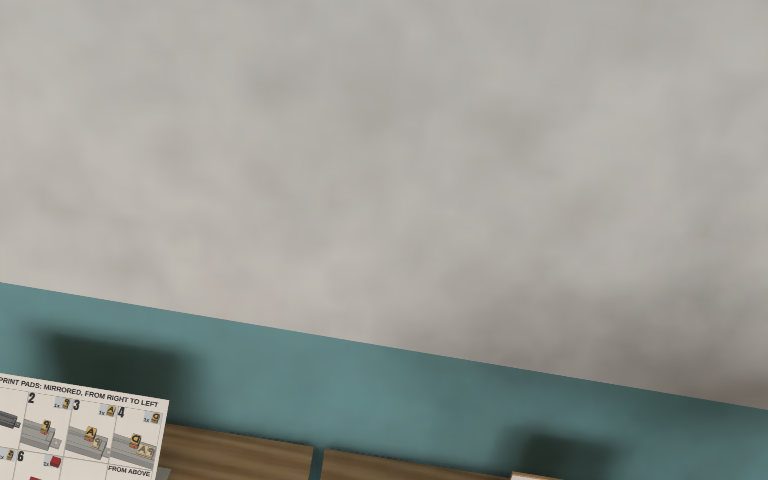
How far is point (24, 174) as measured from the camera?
63.74 inches

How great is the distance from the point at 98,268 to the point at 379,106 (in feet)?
2.58

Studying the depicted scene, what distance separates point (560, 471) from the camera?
197.2 centimetres

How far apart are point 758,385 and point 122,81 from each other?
166.2 centimetres

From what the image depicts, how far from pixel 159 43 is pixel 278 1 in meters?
0.26

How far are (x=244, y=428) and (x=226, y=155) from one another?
30.95 inches

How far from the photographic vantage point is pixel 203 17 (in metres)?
1.44

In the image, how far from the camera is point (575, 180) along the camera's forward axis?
1568 mm

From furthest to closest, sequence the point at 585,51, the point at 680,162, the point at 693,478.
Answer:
1. the point at 693,478
2. the point at 680,162
3. the point at 585,51

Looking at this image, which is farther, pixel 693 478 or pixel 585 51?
pixel 693 478

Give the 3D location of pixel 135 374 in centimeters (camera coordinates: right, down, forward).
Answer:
(-64.4, 34.9, 187.6)

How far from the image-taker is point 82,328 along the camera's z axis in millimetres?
1814

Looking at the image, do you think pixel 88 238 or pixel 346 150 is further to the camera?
pixel 88 238

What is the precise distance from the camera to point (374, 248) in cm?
166.9

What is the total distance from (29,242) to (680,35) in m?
1.50

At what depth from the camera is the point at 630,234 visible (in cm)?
162.4

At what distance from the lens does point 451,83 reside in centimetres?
148.0

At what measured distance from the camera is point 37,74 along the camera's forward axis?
1509mm

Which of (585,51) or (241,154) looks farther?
(241,154)

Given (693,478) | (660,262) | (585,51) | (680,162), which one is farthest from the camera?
(693,478)

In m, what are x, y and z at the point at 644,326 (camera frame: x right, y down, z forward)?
(0.626, 0.208, 1.738)

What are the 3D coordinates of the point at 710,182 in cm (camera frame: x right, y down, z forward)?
(70.3, -12.4, 155.7)

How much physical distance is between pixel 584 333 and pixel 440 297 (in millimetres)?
364
